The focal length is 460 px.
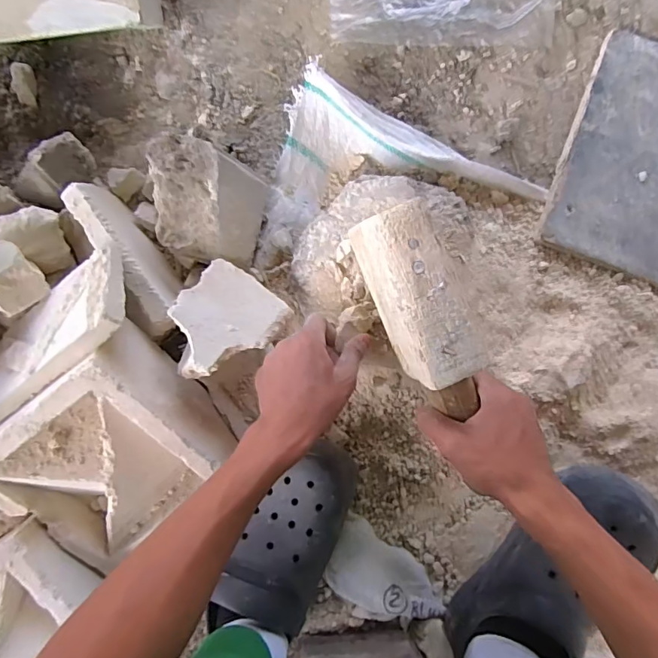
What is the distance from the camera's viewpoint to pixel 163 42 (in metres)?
0.55

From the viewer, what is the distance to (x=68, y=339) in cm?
40.5

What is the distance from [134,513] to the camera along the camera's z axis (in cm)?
47.8

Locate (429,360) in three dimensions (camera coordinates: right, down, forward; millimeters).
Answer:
(74, 24, 338)

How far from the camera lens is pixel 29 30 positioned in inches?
18.63

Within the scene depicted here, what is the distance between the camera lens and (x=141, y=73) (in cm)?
54.8

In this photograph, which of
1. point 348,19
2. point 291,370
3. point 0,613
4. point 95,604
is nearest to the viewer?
point 95,604

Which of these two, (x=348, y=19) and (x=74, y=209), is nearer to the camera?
(x=74, y=209)

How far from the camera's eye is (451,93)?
52.2 cm

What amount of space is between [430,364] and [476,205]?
0.25 m

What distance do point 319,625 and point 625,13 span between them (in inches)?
29.12

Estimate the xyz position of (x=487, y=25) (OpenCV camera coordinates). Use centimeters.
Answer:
(17.1, -32.8, 51.2)

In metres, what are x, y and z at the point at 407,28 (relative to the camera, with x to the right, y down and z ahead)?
(0.086, -0.327, 0.516)

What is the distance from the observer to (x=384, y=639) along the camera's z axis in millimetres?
501

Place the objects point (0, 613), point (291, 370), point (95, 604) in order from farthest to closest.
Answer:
point (0, 613) > point (291, 370) > point (95, 604)

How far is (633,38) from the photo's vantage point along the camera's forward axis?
49.5cm

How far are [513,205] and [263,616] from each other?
1.593 feet

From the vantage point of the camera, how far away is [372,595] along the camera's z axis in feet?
1.62

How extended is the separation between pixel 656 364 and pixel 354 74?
44.3 cm

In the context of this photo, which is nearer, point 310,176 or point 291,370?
point 291,370

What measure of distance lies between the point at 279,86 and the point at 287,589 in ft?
1.77

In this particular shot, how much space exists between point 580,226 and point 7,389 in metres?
0.59

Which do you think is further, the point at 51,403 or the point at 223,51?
the point at 223,51
